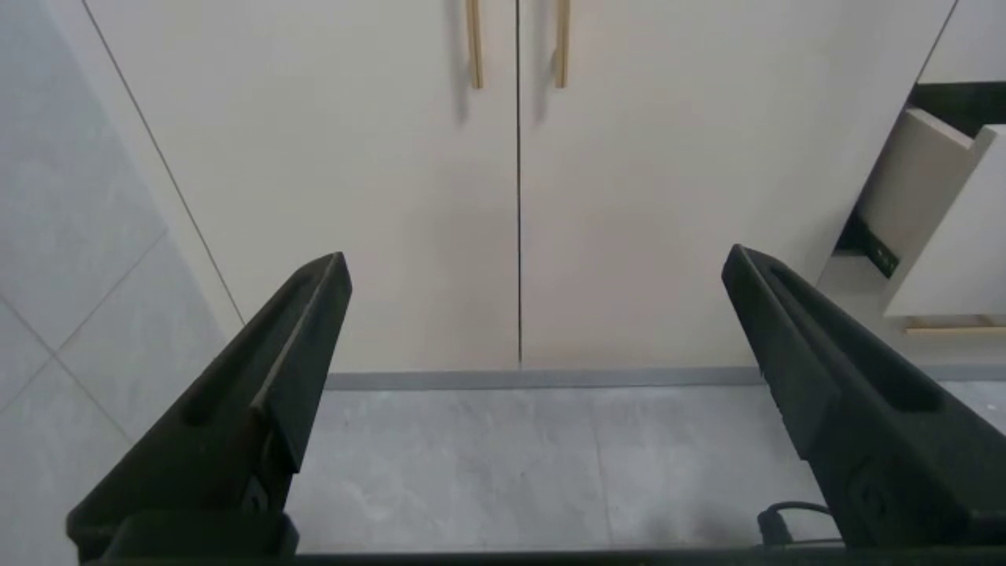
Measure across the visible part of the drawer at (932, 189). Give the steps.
Actual size: about 24.9 cm
Edge pixels: (932, 87), (932, 315)
Size in pixels = 315 - 87 = 228 px
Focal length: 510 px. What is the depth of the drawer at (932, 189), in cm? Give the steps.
Distance = focal length * actual size / size in pixels = 510 * 24.9 / 228 = 55.7 cm
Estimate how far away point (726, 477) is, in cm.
77.7
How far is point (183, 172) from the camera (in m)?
0.57
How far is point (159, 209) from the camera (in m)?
0.59
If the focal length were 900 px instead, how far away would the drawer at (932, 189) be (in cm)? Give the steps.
Distance = focal length * actual size / size in pixels = 900 * 24.9 / 228 = 98.3 cm
